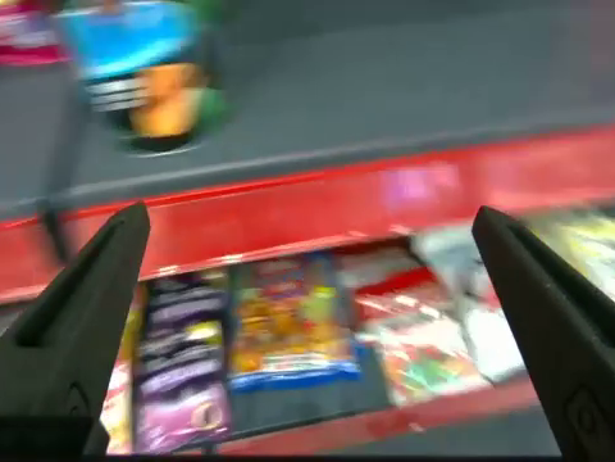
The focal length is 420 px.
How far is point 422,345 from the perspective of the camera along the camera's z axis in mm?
553

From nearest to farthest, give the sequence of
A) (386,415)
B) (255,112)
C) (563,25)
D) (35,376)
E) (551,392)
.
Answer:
(35,376)
(551,392)
(255,112)
(563,25)
(386,415)

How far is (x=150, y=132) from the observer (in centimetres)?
19.1

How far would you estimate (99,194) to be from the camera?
0.603 feet

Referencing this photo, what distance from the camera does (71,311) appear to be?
82 mm

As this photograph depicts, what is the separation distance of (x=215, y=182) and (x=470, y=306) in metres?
0.490

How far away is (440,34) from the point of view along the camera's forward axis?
0.923 ft

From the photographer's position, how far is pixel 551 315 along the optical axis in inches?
3.53

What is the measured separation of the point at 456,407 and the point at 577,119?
0.443 m

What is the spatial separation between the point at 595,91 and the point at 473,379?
16.73 inches

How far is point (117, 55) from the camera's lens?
16.2cm

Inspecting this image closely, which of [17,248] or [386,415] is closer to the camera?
[17,248]

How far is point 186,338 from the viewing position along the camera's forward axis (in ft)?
1.803

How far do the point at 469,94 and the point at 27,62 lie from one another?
28.5 cm

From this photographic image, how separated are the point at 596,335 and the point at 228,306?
52.2cm

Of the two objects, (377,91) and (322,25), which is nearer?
(377,91)

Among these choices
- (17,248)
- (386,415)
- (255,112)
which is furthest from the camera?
(386,415)

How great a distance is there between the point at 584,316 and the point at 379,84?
0.600 feet

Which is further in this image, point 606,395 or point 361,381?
point 361,381

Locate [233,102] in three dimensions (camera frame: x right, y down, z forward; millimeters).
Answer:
(-41, -72, 230)

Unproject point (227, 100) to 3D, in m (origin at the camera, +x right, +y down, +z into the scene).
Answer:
(-0.045, -0.073, 0.231)

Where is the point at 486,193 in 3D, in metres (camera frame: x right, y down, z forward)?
(0.091, -0.019, 0.217)

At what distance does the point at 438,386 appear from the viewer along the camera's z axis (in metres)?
0.539
